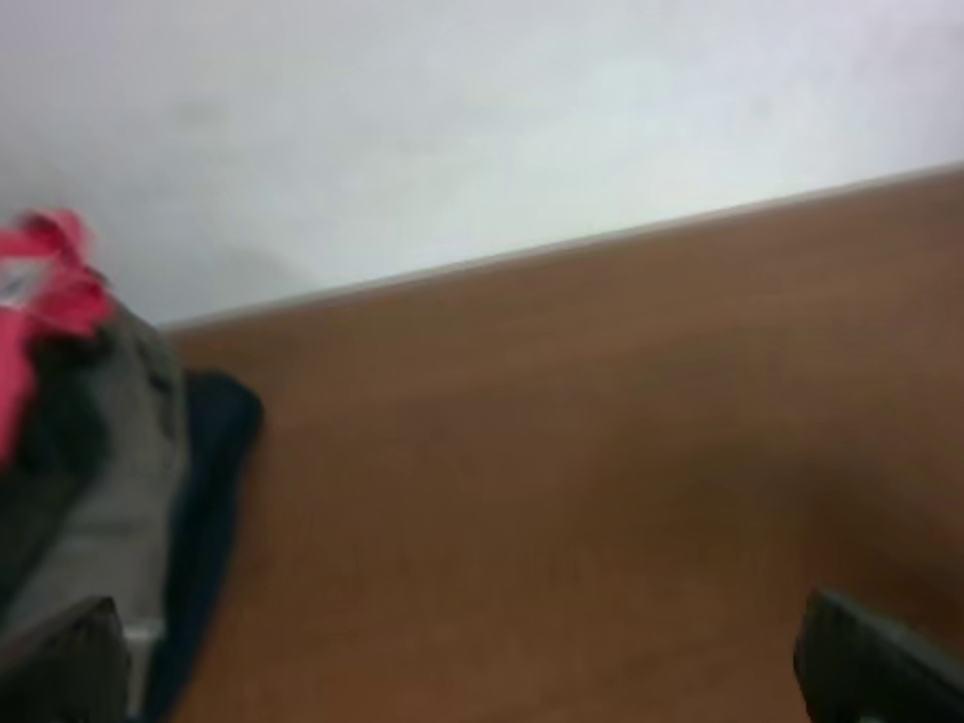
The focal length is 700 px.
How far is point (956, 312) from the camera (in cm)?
52.9
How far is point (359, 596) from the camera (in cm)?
38.7
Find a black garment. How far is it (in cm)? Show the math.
Position in the image: (220, 402)
Opposite edges: (170, 715), (228, 376)
Span in the image = √((228 - 170)² + (715 - 376)²) = 344 px
Physical span ≈ 20.9 cm
Distance from the camera = focal length · physical span / span in the image = 700 · 20.9 / 344 = 42.5 cm
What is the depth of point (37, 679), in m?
0.076
